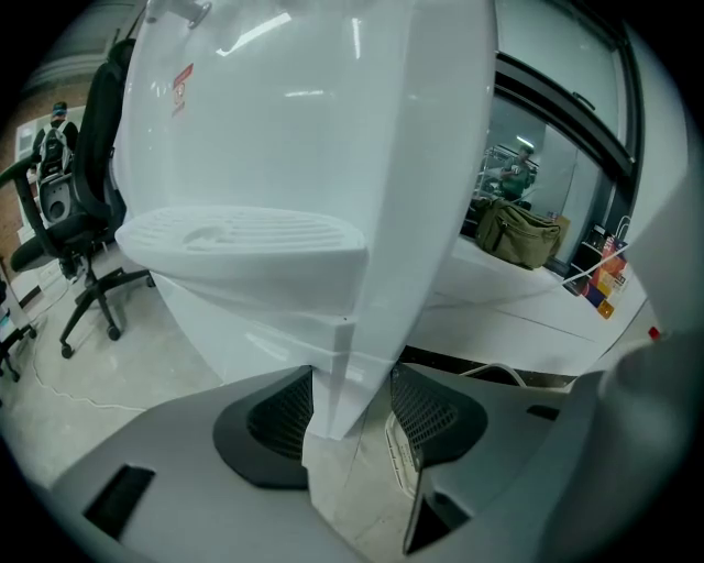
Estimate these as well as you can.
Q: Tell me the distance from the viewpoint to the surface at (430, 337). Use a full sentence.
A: From where the picture was taken, the surface at (430, 337) is about 43.1 centimeters away.
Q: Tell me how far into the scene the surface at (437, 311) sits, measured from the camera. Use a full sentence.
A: In this image, the depth of the surface at (437, 311) is roughly 39.2 centimeters.
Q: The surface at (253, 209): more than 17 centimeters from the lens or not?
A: No.
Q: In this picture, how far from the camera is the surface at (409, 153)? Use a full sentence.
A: From the viewpoint of this photo, the surface at (409, 153) is 3.7 centimeters away.
